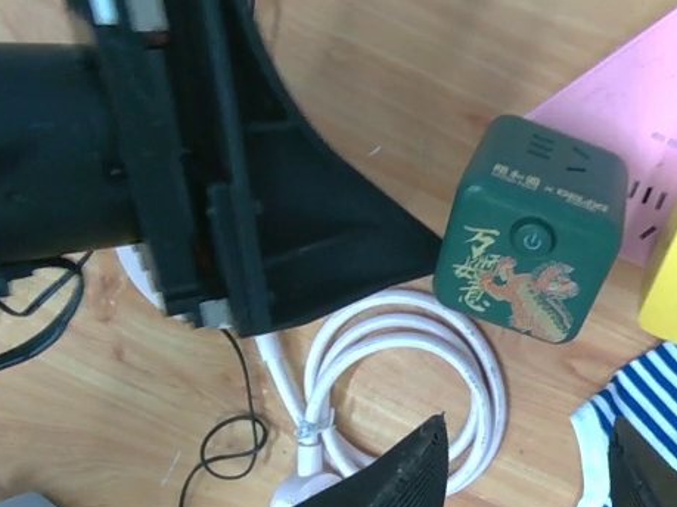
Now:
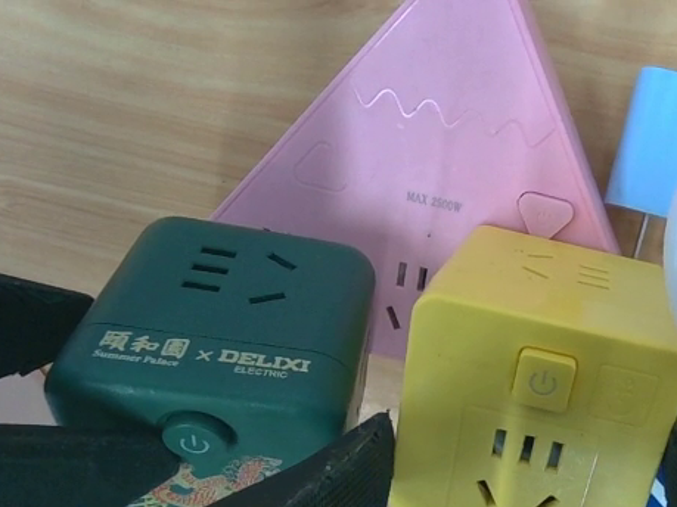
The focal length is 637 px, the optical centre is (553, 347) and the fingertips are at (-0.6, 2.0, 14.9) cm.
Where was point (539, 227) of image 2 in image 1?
out of view
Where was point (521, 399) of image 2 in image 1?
out of view
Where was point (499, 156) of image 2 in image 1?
out of view
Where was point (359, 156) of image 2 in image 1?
[625, 101]
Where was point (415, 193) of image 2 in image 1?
[657, 133]
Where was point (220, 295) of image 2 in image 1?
[550, 161]
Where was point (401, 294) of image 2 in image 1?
[631, 204]
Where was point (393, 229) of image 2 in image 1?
[634, 156]
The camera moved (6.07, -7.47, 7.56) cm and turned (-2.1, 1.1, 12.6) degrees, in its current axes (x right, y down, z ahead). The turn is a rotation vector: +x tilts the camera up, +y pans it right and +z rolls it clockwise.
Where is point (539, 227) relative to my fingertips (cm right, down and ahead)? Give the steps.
Same point in image 1: out of view, so can't triangulate
Estimated depth ≈ 18.1 cm
Right of the camera = (x - centre x) · depth / focal length = (539 - 553) · 18.1 / 637 = -0.4 cm
Down from the camera = (y - centre y) · depth / focal length = (227 - 347) · 18.1 / 637 = -3.4 cm
From the fingertips = (right, down, depth) - fingertips = (-0.4, -3.4, 18.1) - (-0.6, 2.0, 14.9) = (0.2, -5.4, 3.2) cm
Would the fingertips close on that exact spot? no
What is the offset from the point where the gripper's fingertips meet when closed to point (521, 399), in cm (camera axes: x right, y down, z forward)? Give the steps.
Same point in image 1: out of view, so can't triangulate
Estimated depth ≈ 13.1 cm
Right of the camera = (x - centre x) · depth / focal length = (521 - 553) · 13.1 / 637 = -0.7 cm
Down from the camera = (y - centre y) · depth / focal length = (399 - 347) · 13.1 / 637 = 1.1 cm
From the fingertips = (right, down, depth) - fingertips = (-0.7, 1.1, 13.1) - (-0.6, 2.0, 14.9) = (-0.1, -0.9, -1.8) cm
Would the fingertips close on that exact spot? no
